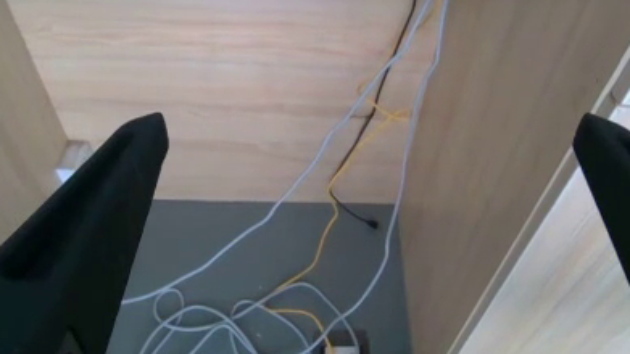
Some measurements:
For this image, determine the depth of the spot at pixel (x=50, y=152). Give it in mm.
About 1108 millimetres
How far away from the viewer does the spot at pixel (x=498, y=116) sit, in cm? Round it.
About 67 centimetres
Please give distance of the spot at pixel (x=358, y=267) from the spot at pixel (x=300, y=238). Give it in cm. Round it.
About 15 centimetres
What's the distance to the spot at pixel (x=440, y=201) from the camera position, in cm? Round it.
About 93 centimetres
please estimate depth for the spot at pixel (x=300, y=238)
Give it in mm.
About 1282 millimetres
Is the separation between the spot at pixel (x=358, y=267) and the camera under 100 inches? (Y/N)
Y
